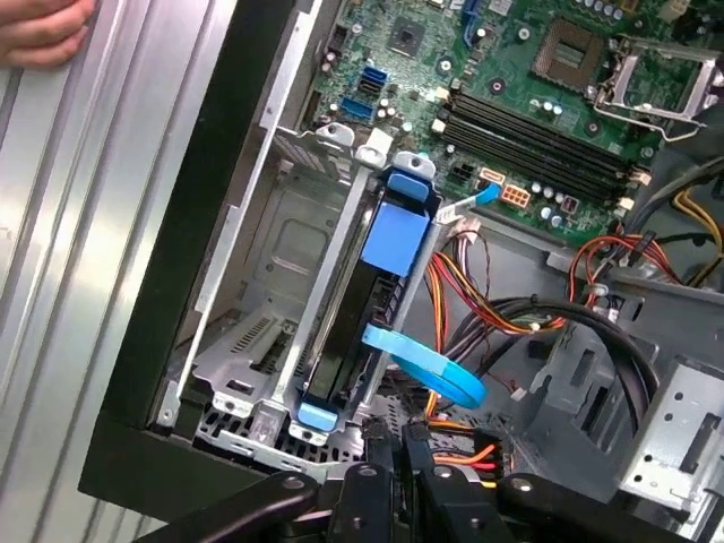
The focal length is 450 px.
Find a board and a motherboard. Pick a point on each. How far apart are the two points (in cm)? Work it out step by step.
Board: pixel (433, 55), depth ≈ 31.9 cm
Motherboard: pixel (481, 85), depth ≈ 32.2 cm
Gap in the image plane ≈ 4.0 cm
Depth gap = 32.2 - 31.9 = 0.3 cm
Distance = sqrt(gap in the image plane^2 + depth gap^2) = sqrt(4.0^2 + 0.3^2) = 4.0 cm
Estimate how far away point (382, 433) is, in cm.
14.8
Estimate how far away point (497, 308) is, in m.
0.30
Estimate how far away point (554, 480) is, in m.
0.29
